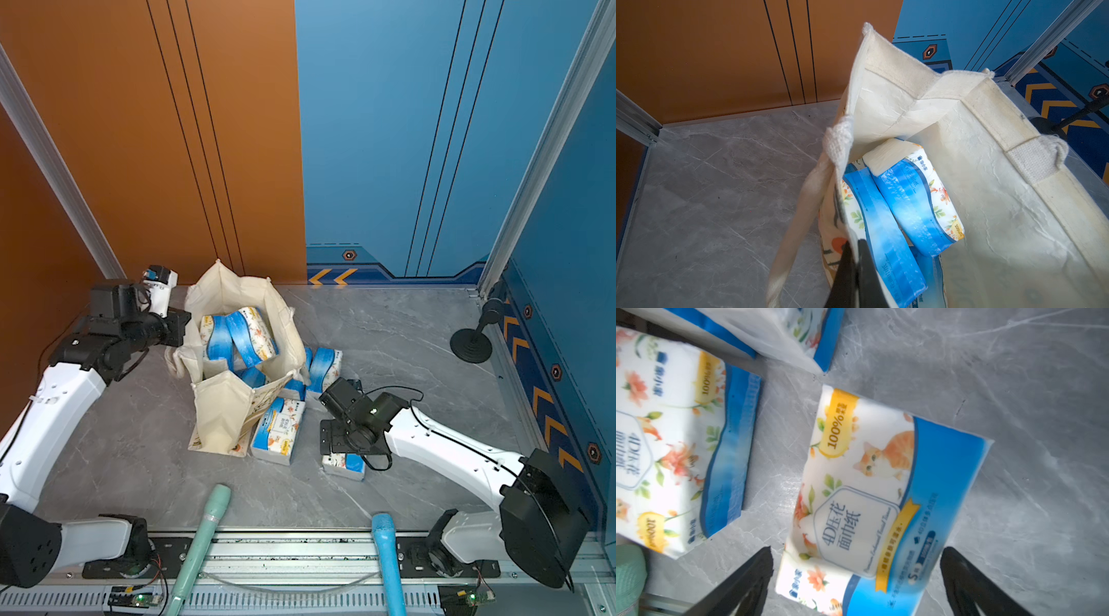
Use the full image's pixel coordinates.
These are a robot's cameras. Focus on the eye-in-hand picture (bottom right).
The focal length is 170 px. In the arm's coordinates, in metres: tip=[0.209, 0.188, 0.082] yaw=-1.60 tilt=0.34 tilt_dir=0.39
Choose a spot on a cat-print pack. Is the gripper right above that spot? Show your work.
Cat-print pack: at (883, 481)
Where the gripper would land: (858, 557)
Gap right in the picture ≈ 0.012 m
Gap up in the picture ≈ 0.043 m
Picture right, in the arm's axes = (cos(yaw), sin(yaw)) = (cos(-1.60), sin(-1.60)) = (-0.029, -1.000)
Picture up, in the arm's axes = (-sin(yaw), cos(yaw)) = (1.000, -0.029)
Move = gap right × picture right + gap up × picture up = 0.012 × (-0.029, -1.000) + 0.043 × (1.000, -0.029) = (0.043, -0.013) m
Target = tip + move = (0.209, 0.188) + (0.043, -0.013) = (0.252, 0.175) m
Length of the move = √(0.043² + (-0.013)²) = 0.045 m
Lined up (within 0.02 m)? 0.045 ≥ 0.02, so no
